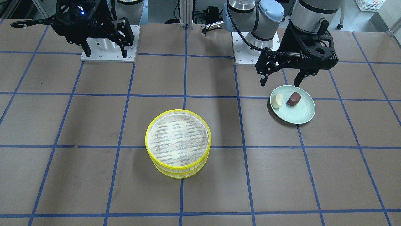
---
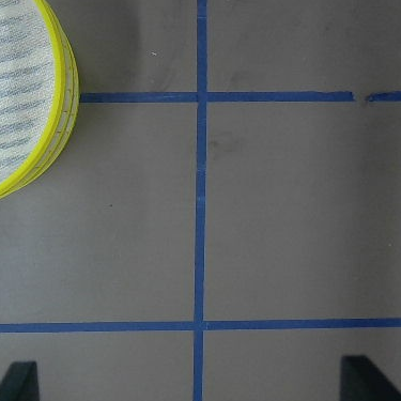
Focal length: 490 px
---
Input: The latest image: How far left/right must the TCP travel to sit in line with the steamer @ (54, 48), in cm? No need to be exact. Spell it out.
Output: eight centimetres left
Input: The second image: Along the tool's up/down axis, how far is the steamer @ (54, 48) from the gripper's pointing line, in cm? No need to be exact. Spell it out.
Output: fourteen centimetres up
